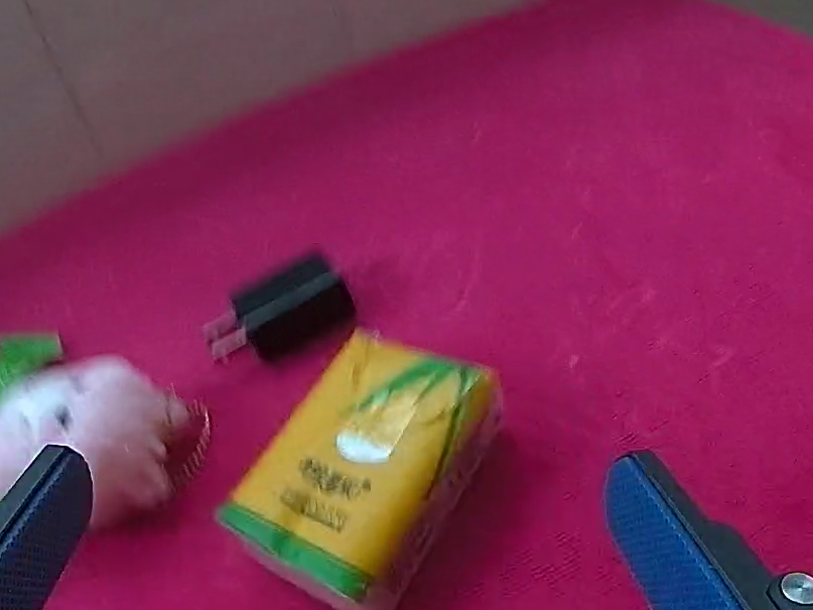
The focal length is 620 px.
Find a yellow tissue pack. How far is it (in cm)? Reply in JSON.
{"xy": [366, 487], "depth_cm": 15.1}
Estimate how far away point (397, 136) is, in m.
0.335
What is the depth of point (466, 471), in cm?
16.7
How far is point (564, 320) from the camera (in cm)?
20.8
